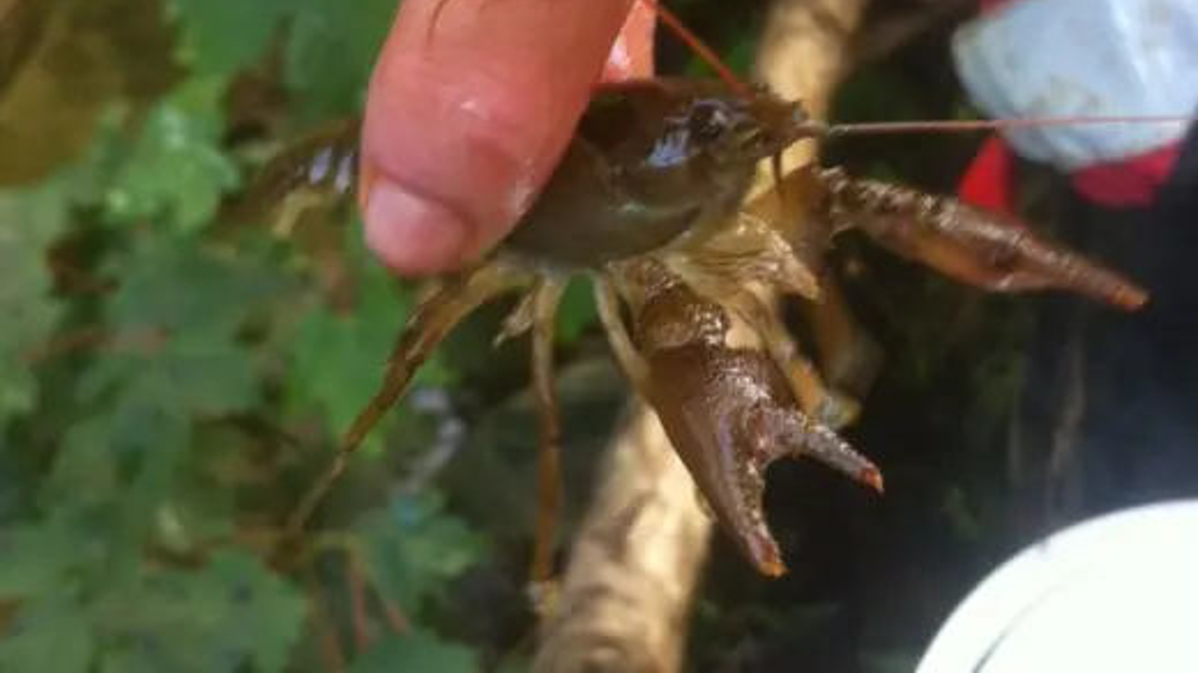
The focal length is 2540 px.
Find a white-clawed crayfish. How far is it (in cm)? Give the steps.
Pixel: (687, 277)
Endpoints: (245, 201), (1143, 298)
Span in the image = √((1143 - 245)² + (298 - 201)²) = 903 px
Real span ≈ 11.5 cm
Distance from the camera = focal length × real span / span in the image = 2540 × 11.5 / 903 = 32.3 cm
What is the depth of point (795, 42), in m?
0.459
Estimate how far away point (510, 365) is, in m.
0.526
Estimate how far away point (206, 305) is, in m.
0.416
